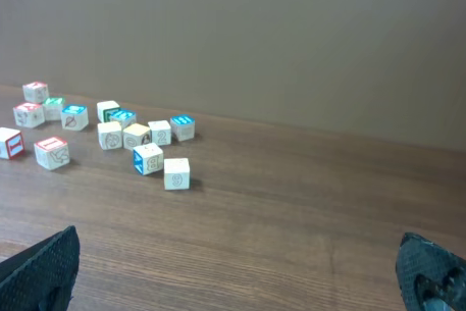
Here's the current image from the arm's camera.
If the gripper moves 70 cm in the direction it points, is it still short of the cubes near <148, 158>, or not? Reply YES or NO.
NO.

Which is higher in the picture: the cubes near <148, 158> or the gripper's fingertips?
The cubes near <148, 158>.

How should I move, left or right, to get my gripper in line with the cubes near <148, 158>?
Left.

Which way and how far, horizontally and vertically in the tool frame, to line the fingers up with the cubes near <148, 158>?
Left: 11.9 cm, down: 14.3 cm.

